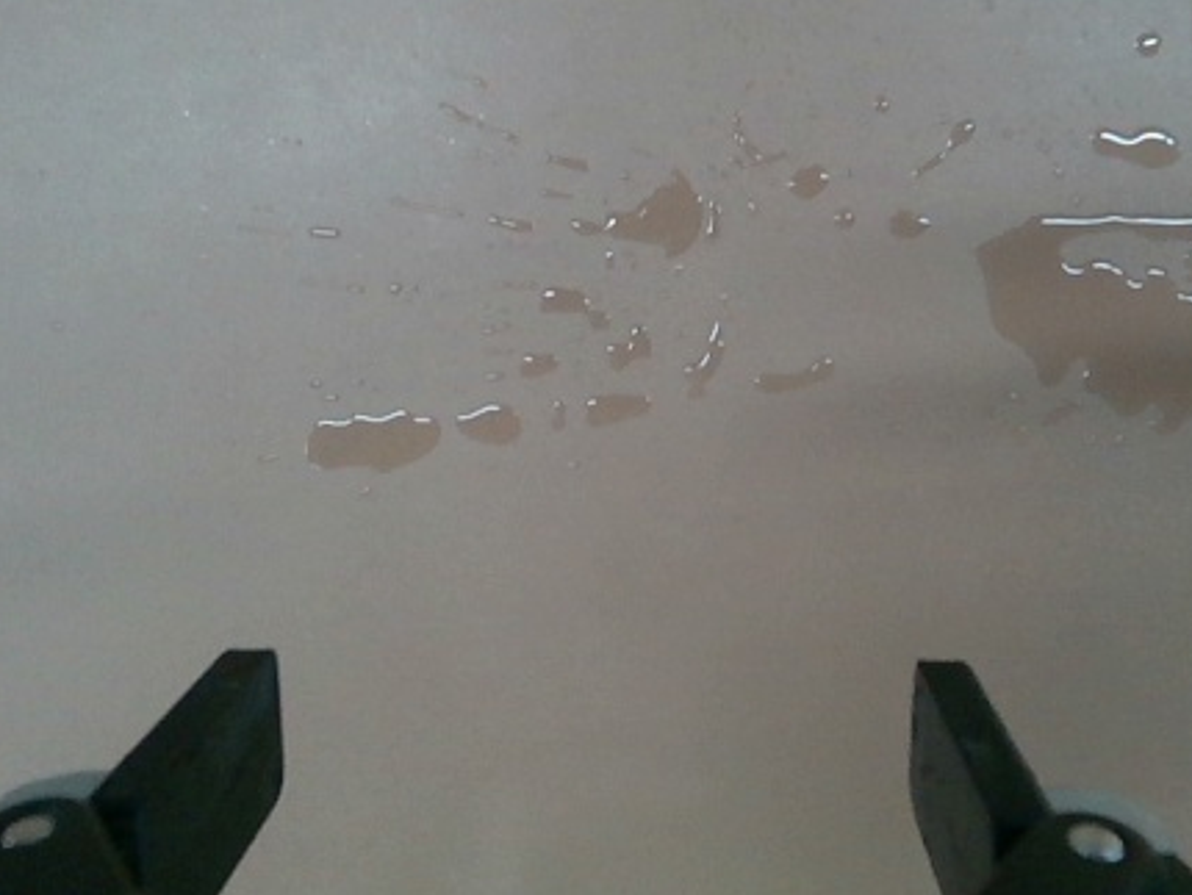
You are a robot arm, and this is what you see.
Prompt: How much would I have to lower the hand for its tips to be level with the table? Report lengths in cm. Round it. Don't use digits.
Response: Forty-two centimetres.

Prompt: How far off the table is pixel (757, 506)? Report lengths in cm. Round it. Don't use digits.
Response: Zero centimetres.

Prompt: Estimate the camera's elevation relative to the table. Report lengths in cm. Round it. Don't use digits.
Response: Fifty-seven centimetres.

